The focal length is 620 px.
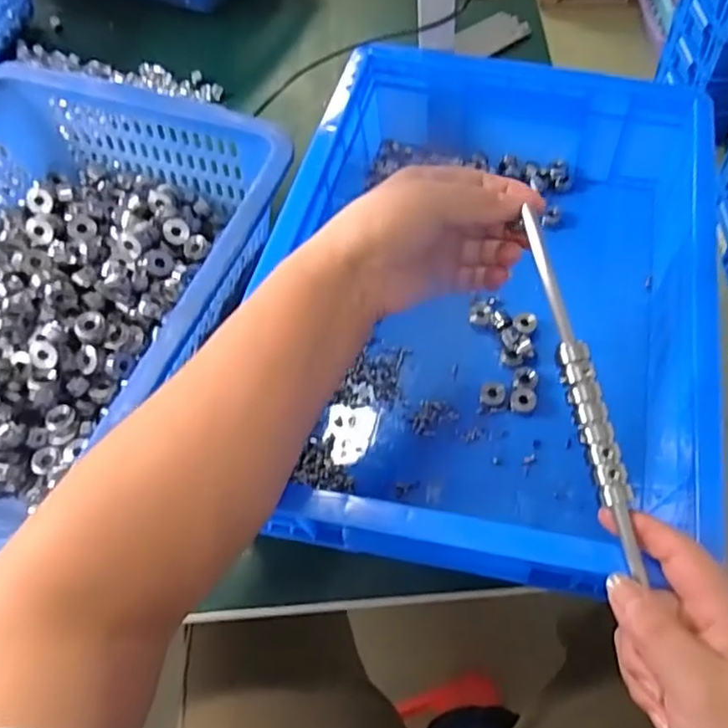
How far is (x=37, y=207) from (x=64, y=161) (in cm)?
7.7

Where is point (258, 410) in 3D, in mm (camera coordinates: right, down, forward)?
(-49, 24, 323)

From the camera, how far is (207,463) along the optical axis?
0.312 metres

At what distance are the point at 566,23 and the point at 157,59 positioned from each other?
1.833 m

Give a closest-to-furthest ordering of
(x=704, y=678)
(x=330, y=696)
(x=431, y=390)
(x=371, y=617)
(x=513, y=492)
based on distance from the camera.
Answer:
(x=704, y=678) → (x=513, y=492) → (x=431, y=390) → (x=330, y=696) → (x=371, y=617)

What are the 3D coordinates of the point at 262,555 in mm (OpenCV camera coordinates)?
(-66, 132, 446)

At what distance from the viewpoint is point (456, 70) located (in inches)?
21.00

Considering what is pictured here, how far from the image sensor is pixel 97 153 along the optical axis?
0.574m

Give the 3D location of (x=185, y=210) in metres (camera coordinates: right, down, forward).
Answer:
(-0.146, -0.130, 0.561)

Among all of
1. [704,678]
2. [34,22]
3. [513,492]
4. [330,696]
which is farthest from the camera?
[34,22]

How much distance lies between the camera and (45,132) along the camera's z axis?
23.00 inches

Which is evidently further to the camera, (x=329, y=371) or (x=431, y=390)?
(x=431, y=390)

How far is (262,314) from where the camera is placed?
32.8cm

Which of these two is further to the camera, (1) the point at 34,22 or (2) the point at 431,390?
(1) the point at 34,22

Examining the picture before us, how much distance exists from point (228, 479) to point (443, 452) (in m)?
0.190

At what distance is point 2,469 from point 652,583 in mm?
447

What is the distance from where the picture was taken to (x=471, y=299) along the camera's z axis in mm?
519

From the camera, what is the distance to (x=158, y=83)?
0.702m

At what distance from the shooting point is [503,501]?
0.436 m

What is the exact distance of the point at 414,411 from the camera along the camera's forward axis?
478mm

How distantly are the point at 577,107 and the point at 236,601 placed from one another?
48.0 cm

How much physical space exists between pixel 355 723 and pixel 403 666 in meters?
0.669

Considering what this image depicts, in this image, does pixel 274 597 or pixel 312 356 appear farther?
pixel 274 597
